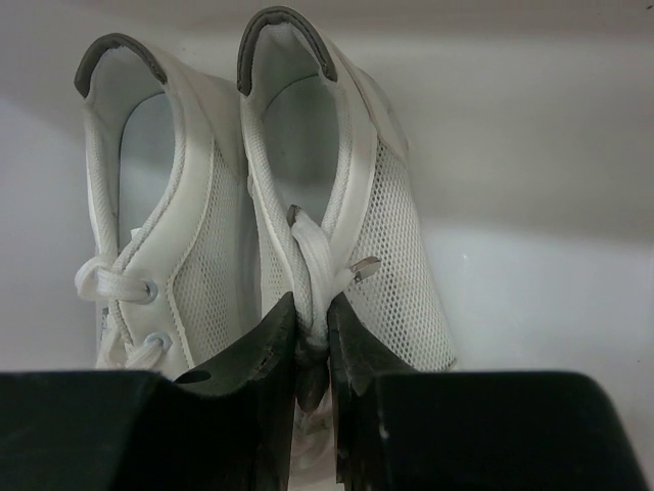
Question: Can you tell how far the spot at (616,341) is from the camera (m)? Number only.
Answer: 0.185

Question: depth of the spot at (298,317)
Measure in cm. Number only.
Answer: 12.7

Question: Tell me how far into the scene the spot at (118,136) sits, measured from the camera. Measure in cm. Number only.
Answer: 17.8

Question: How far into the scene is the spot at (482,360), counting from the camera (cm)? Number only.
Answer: 19.8

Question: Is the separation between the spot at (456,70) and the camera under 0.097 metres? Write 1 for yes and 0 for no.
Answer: 0

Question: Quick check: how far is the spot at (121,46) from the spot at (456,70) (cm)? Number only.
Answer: 14.8

